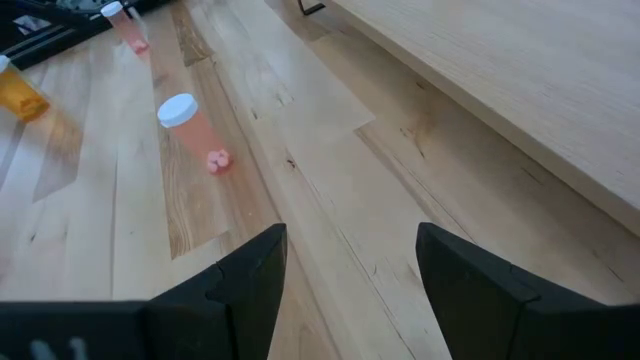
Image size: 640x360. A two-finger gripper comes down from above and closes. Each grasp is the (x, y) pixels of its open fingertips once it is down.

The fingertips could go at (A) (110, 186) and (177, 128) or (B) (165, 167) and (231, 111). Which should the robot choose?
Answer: B

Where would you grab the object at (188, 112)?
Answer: [[171, 157], [226, 119]]

